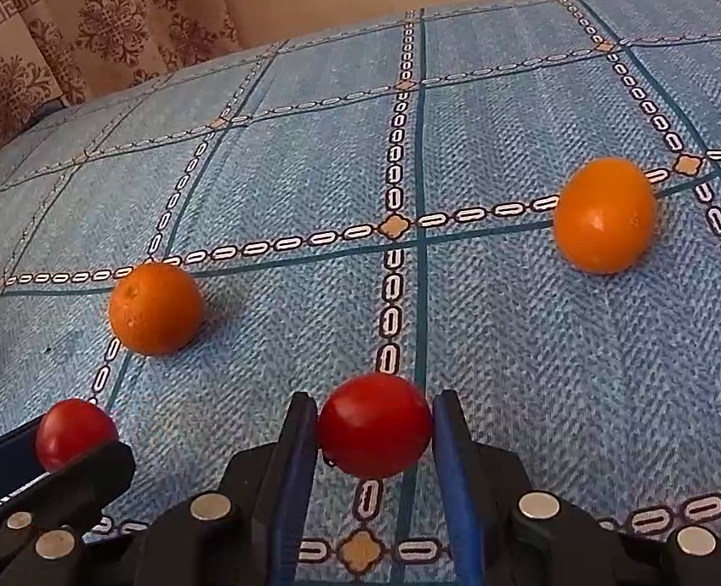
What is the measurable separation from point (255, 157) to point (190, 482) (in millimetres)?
184

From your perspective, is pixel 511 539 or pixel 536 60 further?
pixel 536 60

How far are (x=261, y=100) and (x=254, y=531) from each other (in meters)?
0.322

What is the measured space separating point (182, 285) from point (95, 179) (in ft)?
0.620

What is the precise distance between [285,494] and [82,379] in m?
0.166

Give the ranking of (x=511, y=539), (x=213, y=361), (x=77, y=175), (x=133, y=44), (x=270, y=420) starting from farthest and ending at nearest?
(x=133, y=44)
(x=77, y=175)
(x=213, y=361)
(x=270, y=420)
(x=511, y=539)

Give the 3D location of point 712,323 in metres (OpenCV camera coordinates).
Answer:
(0.113, 0.011, 0.142)

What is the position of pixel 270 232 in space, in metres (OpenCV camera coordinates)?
(-0.041, -0.027, 0.237)

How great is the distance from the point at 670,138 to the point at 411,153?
0.403 feet

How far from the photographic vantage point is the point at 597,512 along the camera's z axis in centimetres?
12.0

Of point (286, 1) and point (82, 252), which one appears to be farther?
point (286, 1)

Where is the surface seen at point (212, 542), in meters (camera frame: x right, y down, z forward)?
(-0.023, 0.039, 0.073)

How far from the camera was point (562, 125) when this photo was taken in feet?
0.741

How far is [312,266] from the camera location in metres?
0.216

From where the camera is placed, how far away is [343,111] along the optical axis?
0.295 meters

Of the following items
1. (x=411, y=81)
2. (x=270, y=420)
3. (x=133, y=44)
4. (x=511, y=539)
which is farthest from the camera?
(x=133, y=44)

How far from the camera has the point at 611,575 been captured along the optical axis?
2.36 inches

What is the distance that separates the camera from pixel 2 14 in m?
0.471

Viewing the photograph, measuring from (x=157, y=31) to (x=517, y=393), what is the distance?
81.5cm

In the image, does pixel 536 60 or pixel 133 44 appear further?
pixel 133 44

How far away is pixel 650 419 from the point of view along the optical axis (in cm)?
13.1

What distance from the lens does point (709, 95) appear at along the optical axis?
0.203 metres

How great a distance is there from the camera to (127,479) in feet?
0.470
